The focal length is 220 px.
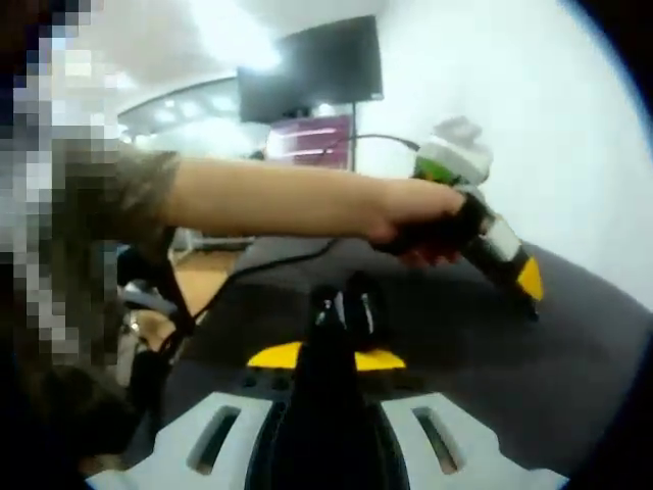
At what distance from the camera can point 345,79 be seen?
0.533 metres

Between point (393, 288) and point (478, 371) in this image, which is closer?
point (478, 371)

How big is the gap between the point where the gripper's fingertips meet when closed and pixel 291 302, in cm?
7.0

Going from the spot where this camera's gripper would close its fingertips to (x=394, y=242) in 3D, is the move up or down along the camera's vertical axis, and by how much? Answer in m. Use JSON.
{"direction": "up", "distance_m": 0.058}

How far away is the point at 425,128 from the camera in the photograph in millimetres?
892

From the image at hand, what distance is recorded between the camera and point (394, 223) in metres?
0.161

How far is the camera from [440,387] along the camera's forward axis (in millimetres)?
89

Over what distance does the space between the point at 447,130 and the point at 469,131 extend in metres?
0.022

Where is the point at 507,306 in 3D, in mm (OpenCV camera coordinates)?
(179, 60, 153)

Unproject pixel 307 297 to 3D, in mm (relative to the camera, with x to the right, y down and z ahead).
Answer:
(-18, 46, 191)

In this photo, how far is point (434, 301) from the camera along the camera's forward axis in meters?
0.179

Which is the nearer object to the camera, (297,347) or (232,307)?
(297,347)

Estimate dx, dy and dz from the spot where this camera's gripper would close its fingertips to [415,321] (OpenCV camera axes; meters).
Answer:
(0.058, 0.004, 0.026)

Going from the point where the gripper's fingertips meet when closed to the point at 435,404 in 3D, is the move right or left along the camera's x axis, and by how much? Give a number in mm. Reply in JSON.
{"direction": "right", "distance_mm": 23}

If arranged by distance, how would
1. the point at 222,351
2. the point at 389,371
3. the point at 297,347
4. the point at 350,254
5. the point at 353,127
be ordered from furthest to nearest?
1. the point at 353,127
2. the point at 350,254
3. the point at 222,351
4. the point at 297,347
5. the point at 389,371

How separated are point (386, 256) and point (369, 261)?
0.035m

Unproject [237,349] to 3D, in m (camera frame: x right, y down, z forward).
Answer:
(-0.059, 0.068, 0.121)

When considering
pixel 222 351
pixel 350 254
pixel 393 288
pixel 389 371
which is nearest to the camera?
pixel 389 371

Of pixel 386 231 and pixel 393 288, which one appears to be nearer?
pixel 386 231

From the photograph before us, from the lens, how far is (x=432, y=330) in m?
0.140

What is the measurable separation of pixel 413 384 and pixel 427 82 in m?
1.213

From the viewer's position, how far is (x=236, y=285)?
0.207 metres

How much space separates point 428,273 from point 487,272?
9.3 cm

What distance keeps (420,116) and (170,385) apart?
1.259 metres

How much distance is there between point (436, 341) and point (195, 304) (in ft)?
5.603

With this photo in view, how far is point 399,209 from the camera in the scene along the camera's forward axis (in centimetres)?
15.2

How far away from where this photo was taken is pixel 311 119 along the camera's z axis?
2.306 ft
